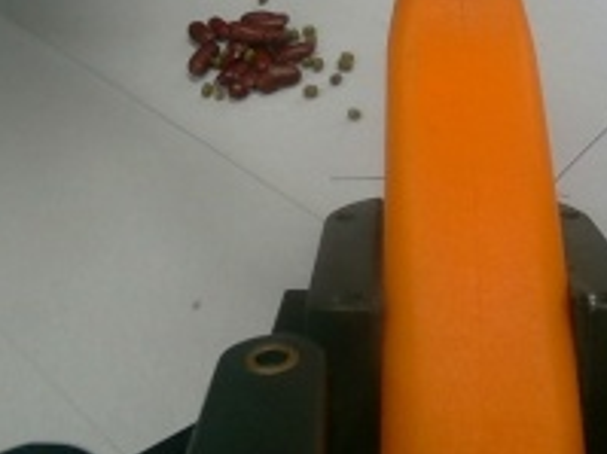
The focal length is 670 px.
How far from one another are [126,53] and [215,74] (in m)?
0.044

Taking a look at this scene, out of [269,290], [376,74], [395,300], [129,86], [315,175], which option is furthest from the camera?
[129,86]

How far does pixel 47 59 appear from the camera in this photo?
0.296m

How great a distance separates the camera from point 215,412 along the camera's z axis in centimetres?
6.4

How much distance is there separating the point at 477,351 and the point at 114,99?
0.758ft

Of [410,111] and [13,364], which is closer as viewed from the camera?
[410,111]

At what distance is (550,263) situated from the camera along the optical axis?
80 mm

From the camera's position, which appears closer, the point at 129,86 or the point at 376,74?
the point at 376,74

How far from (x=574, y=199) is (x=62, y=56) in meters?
0.218

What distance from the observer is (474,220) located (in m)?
0.084

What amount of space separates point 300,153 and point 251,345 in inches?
6.75

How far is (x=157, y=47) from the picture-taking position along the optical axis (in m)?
0.288

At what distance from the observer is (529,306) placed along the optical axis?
0.252ft

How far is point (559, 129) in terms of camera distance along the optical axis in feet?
0.740

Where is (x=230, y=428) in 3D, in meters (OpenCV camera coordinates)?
(-0.006, 0.018, 0.062)

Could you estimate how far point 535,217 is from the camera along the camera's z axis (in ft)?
0.271

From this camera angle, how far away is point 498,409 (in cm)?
7.2

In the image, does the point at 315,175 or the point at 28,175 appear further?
the point at 28,175

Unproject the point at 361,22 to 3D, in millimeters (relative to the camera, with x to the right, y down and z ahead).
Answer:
(25, -85, 274)

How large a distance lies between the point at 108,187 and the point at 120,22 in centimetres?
9.1

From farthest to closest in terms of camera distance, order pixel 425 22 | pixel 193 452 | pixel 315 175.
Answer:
pixel 315 175 → pixel 425 22 → pixel 193 452

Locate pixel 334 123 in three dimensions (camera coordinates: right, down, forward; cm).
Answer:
(1.2, -3.9, 24.7)
